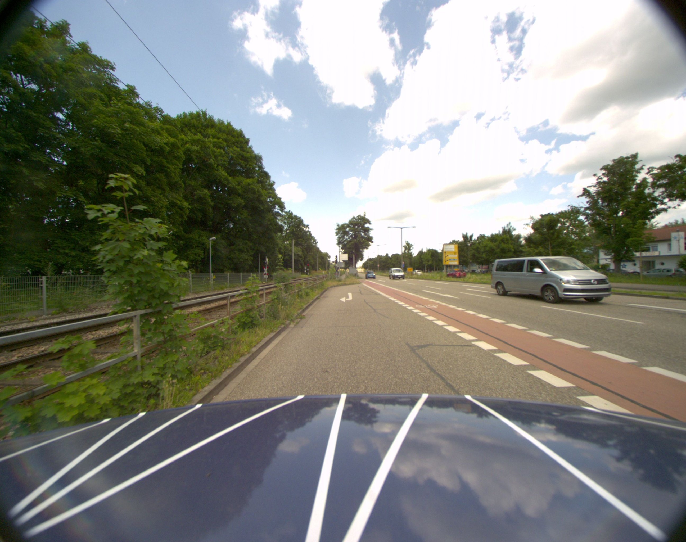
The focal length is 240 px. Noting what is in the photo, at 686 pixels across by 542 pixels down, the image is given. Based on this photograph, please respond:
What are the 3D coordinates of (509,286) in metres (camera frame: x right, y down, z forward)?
(8.18, 0.64, 11.97)

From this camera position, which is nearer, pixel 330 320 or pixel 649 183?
pixel 330 320

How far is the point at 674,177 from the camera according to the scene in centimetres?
2140

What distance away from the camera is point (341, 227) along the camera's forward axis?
47616mm

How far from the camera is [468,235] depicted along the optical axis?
4949 centimetres

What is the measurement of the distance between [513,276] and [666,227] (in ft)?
209

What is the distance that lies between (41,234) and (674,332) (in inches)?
1000

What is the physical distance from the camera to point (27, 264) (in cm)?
1106

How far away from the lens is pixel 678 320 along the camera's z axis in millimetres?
6813

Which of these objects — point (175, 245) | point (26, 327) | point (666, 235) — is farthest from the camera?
point (666, 235)

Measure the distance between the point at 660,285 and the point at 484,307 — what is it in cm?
2026

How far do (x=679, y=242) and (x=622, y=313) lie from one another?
2068 inches

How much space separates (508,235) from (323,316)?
42056mm

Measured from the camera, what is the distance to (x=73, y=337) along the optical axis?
5.95m

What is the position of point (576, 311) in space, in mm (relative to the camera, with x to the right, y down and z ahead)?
(8186, 1321, 8494)

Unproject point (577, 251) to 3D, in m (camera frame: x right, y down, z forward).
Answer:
(57.09, -5.42, 59.03)

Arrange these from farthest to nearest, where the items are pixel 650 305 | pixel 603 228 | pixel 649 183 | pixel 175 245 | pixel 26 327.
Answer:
pixel 603 228, pixel 649 183, pixel 175 245, pixel 650 305, pixel 26 327

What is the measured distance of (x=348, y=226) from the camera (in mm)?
47588

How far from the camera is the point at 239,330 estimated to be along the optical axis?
17.7ft

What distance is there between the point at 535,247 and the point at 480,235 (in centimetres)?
5225

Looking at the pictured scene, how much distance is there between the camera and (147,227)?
17582 mm

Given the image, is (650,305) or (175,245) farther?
(175,245)

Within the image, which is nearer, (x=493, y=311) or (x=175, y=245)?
(x=493, y=311)
